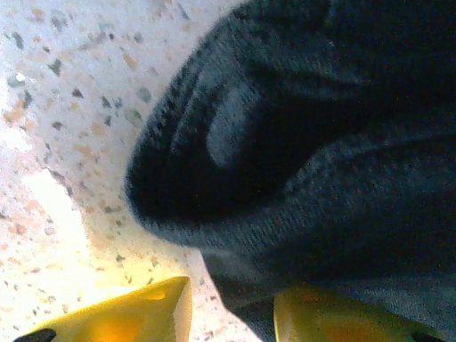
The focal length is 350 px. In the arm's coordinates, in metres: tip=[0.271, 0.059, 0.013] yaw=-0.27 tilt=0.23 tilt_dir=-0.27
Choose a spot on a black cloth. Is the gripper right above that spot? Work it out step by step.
Black cloth: at (326, 146)
Spot straight below the gripper: (232, 295)
Offset right in the picture ≈ 0.018 m
Offset up in the picture ≈ 0.045 m
Picture right, in the arm's axes = (cos(yaw), sin(yaw)) = (cos(-0.27), sin(-0.27)) = (0.964, -0.267)
Picture up, in the arm's axes = (-sin(yaw), cos(yaw)) = (0.267, 0.964)
Move = offset right · picture right + offset up · picture up = 0.018 · (0.964, -0.267) + 0.045 · (0.267, 0.964) = (0.029, 0.039) m
Goal = tip + move = (0.271, 0.059) + (0.029, 0.039) = (0.300, 0.098) m
Length of the move = √(0.029² + 0.039²) = 0.049 m
Lined up (within 0.02 m)? 0.049 ≥ 0.02, so no
